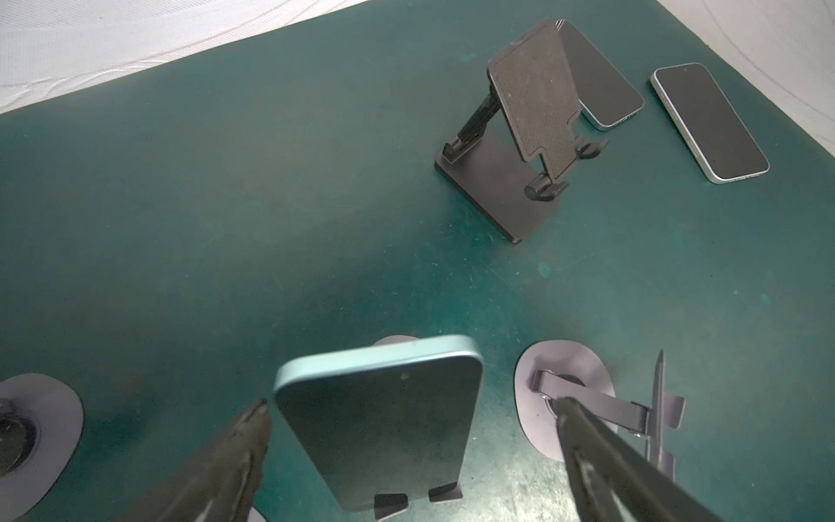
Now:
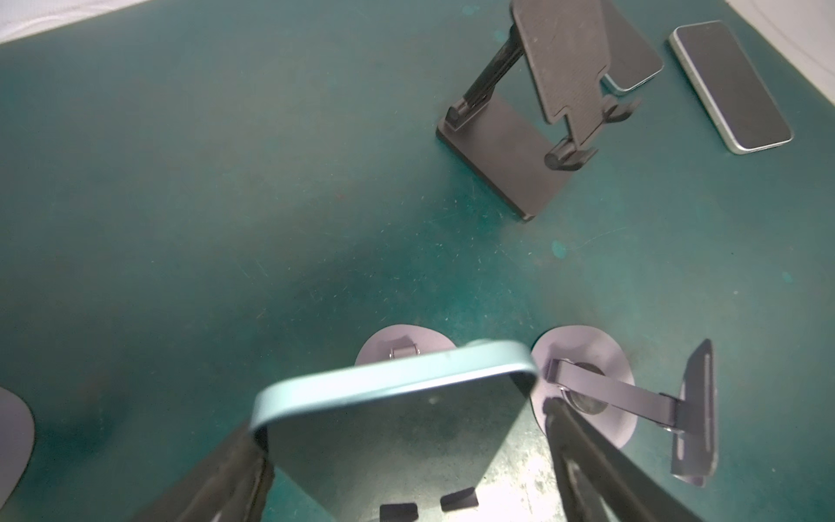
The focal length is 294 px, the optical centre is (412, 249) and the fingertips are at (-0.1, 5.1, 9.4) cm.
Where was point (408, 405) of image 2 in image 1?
[386, 380]
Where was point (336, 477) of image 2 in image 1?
[335, 447]
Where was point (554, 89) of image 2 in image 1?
[528, 134]
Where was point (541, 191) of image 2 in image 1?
[527, 217]
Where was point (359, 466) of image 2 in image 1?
[354, 441]
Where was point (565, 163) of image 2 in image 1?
[541, 195]
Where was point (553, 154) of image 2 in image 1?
[531, 187]
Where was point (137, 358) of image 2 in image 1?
[169, 359]
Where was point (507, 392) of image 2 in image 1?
[465, 376]
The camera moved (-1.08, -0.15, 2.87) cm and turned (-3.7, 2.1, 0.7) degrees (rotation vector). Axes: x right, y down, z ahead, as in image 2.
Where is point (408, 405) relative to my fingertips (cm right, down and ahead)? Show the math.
In image 1: (386, 380)
Lens distortion: small
Corrected for the turn = (386, 380) rotated by (3.7, -2.1, -0.7) degrees = (377, 359)
Shift in y = 359 - 405 = -46 px
Pixels from centre = 359 - 249 = 110 px
Depth = (focal length × move down - pixels from centre × move ahead) / shift = (294 × (-0.15) - 110 × 2.87) / (-46) = (-44.1 - 315.7) / (-46) = -359.8 / (-46) = 7.8 cm
Right of the camera ≈ -0.1 cm
Down from the camera ≈ 3.9 cm
Offset = (right, down, depth) - fingertips = (-0.1, 3.9, 7.8) - (-0.1, 5.1, 9.4) = (0.0, -1.2, -1.6) cm
Would the fingertips close on that exact spot? maybe
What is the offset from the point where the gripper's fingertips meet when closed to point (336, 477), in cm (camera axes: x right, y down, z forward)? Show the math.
In image 1: (335, 447)
Lens distortion: small
Corrected for the turn = (335, 447) rotated by (3.7, -2.1, -0.7) degrees = (329, 423)
Shift in y = 423 - 477 = -54 px
Pixels from centre = 423 - 249 = 174 px
Depth = (focal length × move down - pixels from centre × move ahead) / shift = (294 × (-0.15) - 174 × 2.87) / (-54) = (-44.1 - 499.38) / (-54) = -543.48 / (-54) = 10.1 cm
Right of the camera ≈ -2.6 cm
Down from the camera ≈ 7.3 cm
Offset = (right, down, depth) - fingertips = (-2.6, 7.3, 10.1) - (-0.1, 5.1, 9.4) = (-2.5, 2.2, 0.7) cm
Would the fingertips close on that exact spot? no
